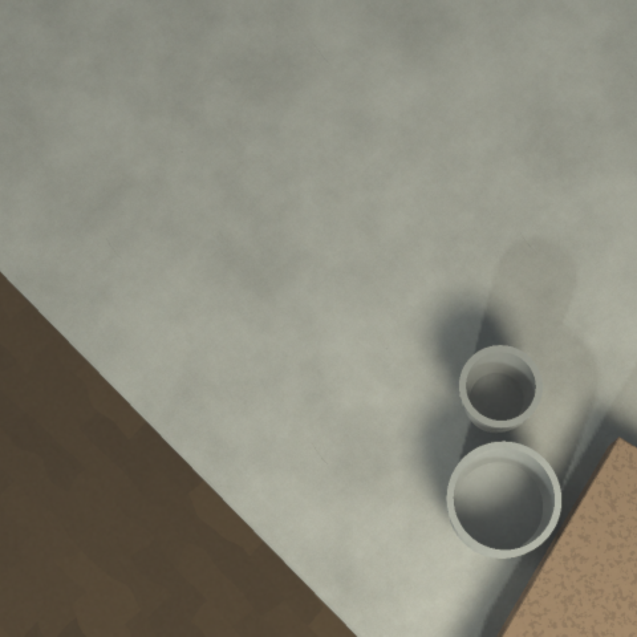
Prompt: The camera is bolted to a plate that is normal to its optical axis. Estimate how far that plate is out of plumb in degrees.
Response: 76

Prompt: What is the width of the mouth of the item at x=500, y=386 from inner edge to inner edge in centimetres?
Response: 4.1

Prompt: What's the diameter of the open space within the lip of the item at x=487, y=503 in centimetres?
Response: 5.8

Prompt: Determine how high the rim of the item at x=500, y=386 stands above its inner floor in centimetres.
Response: 4.7

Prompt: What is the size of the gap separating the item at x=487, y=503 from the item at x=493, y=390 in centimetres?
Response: 0.9

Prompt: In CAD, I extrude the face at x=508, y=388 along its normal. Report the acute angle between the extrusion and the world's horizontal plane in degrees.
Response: 89

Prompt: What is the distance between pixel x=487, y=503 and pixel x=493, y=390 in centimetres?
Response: 7.0

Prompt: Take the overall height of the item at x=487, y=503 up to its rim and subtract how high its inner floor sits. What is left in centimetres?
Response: 5.3

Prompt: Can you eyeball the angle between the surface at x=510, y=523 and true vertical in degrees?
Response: 90

